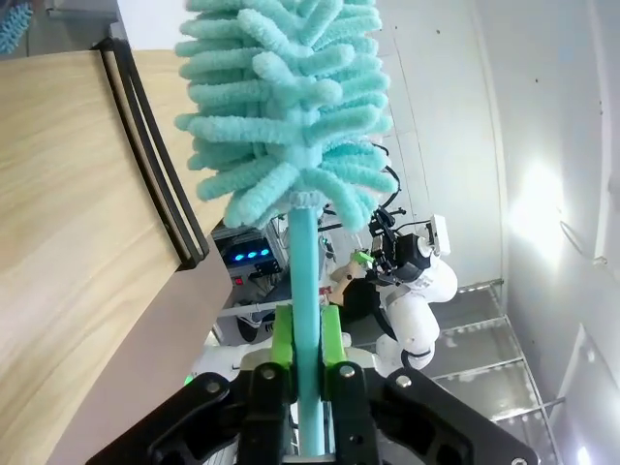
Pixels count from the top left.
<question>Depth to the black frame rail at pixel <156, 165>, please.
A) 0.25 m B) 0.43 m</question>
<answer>A) 0.25 m</answer>
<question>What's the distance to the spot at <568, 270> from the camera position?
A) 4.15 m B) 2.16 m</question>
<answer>B) 2.16 m</answer>
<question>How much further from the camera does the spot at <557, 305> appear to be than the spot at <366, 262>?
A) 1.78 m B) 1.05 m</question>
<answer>A) 1.78 m</answer>
